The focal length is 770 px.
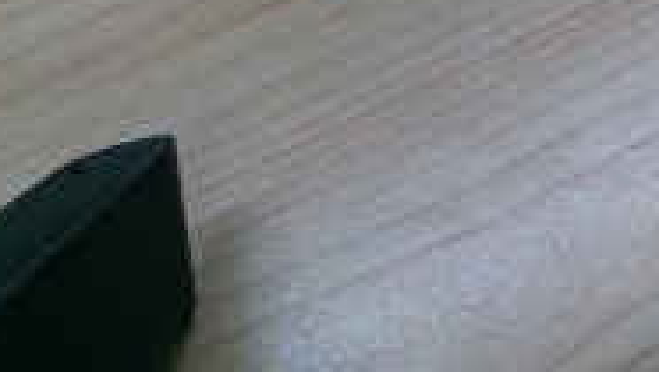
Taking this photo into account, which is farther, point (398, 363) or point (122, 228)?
point (398, 363)

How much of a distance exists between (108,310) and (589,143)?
76 millimetres

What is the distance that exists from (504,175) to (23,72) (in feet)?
0.280

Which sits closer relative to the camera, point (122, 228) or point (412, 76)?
point (122, 228)

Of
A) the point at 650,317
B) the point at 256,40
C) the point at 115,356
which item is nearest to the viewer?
the point at 115,356

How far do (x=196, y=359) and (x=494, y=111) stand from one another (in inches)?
2.32

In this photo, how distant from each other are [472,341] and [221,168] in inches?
1.93

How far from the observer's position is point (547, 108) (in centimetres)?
12.2

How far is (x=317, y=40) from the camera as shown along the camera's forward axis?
135mm

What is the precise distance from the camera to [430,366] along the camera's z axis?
0.374 feet

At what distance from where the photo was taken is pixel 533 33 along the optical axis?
12.8 centimetres

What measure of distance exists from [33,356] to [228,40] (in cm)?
7.8

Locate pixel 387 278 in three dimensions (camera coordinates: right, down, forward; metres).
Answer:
(0.009, 0.014, 0.119)

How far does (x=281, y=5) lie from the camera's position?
0.454 feet

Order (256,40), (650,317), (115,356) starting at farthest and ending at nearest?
1. (256,40)
2. (650,317)
3. (115,356)

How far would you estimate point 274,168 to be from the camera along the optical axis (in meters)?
0.129

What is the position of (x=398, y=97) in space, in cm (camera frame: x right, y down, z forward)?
(1.2, -1.5, 12.8)

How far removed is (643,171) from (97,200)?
81 millimetres

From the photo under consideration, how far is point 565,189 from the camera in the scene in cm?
11.8

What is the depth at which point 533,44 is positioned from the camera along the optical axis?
0.416ft

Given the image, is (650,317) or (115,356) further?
(650,317)

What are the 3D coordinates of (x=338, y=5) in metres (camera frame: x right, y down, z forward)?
(0.002, -0.032, 0.136)

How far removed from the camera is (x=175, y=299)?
0.098 metres
